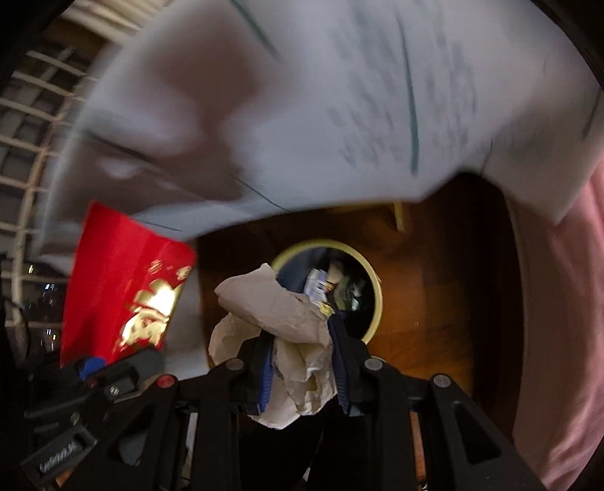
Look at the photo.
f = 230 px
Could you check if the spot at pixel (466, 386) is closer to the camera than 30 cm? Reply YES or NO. NO
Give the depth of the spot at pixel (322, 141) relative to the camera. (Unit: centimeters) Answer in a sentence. From where the picture was taken, the spot at pixel (322, 141) is about 10.4 cm away.
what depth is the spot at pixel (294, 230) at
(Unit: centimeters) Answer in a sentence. The spot at pixel (294, 230) appears at a camera distance of 70.5 cm.
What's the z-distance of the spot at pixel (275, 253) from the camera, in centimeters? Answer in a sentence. In this image, the depth of the spot at pixel (275, 253) is roughly 72.3 cm.
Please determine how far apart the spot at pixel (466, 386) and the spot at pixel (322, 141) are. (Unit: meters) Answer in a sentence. Between the spot at pixel (466, 386) and the spot at pixel (322, 141), the distance is 0.743 m.
